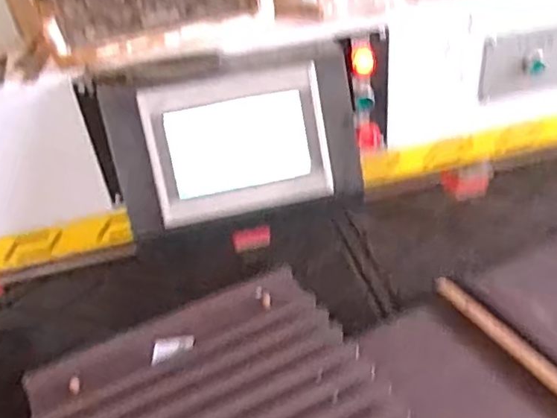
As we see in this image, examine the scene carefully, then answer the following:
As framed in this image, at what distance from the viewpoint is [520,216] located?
109.0cm

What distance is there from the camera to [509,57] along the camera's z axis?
79.2 cm

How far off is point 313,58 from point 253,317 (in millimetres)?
428

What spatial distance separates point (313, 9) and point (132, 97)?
255 millimetres

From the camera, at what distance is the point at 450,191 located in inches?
41.64

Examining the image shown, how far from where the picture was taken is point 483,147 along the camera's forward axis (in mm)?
881

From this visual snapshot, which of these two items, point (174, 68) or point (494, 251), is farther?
point (494, 251)

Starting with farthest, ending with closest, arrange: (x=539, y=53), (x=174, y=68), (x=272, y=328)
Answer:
(x=272, y=328), (x=539, y=53), (x=174, y=68)

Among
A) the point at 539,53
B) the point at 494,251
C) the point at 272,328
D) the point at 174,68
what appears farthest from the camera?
the point at 494,251

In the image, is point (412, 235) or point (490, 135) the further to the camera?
point (412, 235)

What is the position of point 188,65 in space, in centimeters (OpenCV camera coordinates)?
(-9.8, -15.7, 65.1)

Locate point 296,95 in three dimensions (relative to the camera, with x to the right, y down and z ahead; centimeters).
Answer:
(2.2, -13.1, 67.7)

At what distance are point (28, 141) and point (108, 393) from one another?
0.355 m

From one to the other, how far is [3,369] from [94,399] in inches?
8.72

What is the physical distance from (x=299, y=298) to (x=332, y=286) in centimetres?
6.2

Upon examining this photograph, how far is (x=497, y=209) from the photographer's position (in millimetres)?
1100

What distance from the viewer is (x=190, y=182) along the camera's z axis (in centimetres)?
67.2

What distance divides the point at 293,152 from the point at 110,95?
0.212 m

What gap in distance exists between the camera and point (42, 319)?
100.5 cm

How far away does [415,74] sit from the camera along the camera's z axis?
30.91 inches

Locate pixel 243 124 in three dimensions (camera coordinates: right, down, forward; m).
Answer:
(-0.040, -0.097, 0.677)

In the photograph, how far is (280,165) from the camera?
0.689 meters

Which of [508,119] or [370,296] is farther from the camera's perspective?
[370,296]
